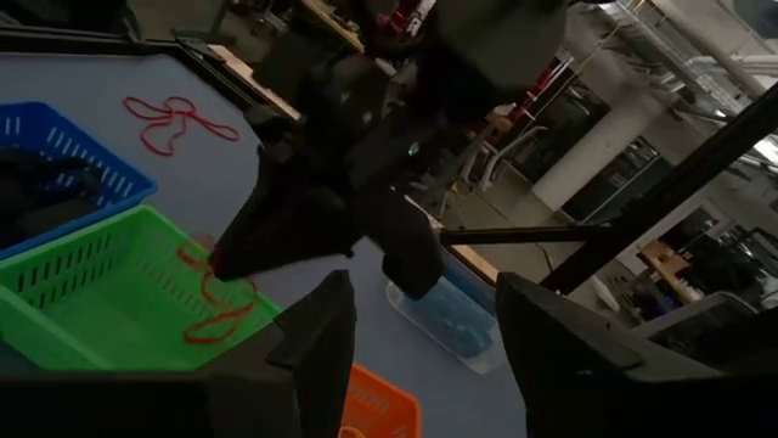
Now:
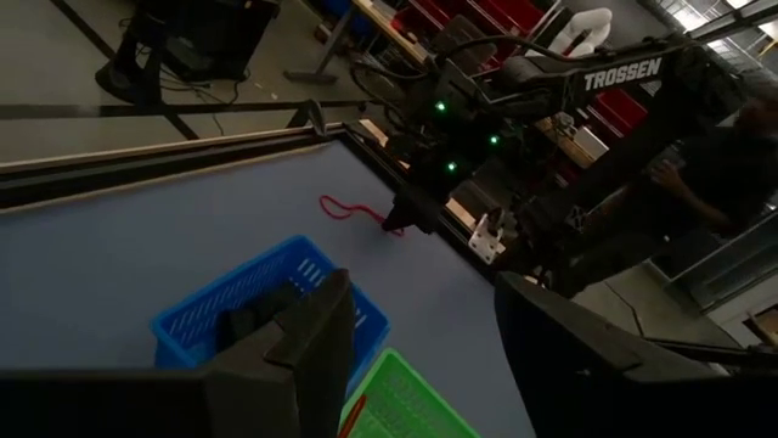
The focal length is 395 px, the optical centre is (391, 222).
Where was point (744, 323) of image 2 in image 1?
[637, 255]
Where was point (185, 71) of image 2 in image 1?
[38, 22]
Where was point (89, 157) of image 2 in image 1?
out of view
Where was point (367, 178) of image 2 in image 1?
[203, 93]
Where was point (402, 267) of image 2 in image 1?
[230, 169]
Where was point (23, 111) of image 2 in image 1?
out of view
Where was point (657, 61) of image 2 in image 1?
out of view
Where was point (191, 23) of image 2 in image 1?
out of view
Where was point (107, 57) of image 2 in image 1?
out of view
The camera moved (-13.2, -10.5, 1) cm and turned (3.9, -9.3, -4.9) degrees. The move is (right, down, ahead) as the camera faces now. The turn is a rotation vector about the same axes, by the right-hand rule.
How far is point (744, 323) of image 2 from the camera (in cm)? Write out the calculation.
Same point in image 1: (637, 255)
Lens distortion: small
With the camera's turn undone = (637, 255) rotated by (-3.9, 9.3, 4.9) degrees = (735, 315)
Parallax in x = 735 - 744 = -9 px, too small to triangulate
Estimated depth ≈ 464.6 cm
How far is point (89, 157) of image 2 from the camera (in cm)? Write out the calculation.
Same point in image 1: out of view, so can't triangulate
Estimated depth ≈ 31.6 cm
